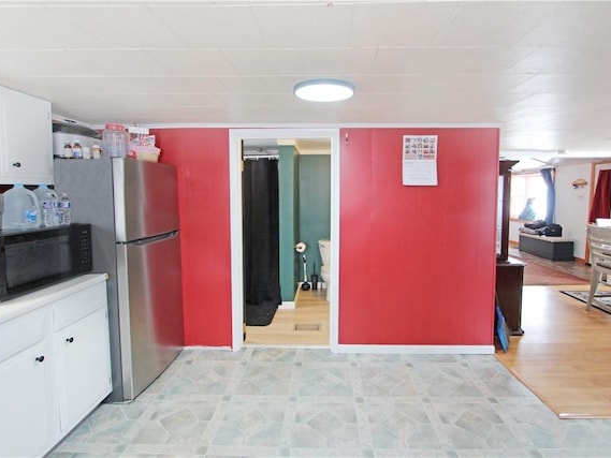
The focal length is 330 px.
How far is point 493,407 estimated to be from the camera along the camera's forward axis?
2.18 metres

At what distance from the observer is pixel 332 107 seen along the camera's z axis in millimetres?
2297

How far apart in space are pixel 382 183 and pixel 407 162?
0.28 m

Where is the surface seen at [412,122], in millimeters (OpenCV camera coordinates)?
(907, -894, 2750)

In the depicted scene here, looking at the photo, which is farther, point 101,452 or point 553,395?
point 553,395

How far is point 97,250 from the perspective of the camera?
2.24m

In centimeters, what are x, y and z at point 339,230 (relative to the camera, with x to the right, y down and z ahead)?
(31, 1, 294)

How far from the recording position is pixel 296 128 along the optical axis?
290cm

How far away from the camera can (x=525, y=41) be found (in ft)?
4.20

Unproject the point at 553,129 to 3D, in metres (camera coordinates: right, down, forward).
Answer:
(2.40, -0.96, 3.10)

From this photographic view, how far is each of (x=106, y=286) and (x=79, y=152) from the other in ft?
3.01

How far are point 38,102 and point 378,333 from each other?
9.97 ft

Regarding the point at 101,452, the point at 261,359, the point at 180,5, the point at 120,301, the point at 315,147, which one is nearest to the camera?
the point at 180,5

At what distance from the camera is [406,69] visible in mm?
1583

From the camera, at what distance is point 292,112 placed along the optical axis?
243 centimetres

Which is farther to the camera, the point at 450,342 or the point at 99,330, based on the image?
the point at 450,342

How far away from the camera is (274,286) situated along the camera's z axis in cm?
423

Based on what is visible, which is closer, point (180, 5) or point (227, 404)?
point (180, 5)

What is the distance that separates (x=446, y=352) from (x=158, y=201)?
2760 millimetres

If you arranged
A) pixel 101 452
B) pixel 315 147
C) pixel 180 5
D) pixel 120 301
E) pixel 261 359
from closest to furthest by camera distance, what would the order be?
1. pixel 180 5
2. pixel 101 452
3. pixel 120 301
4. pixel 261 359
5. pixel 315 147

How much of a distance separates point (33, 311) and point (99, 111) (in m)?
1.47

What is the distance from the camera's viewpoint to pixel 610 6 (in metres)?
1.04

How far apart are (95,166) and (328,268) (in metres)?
2.98
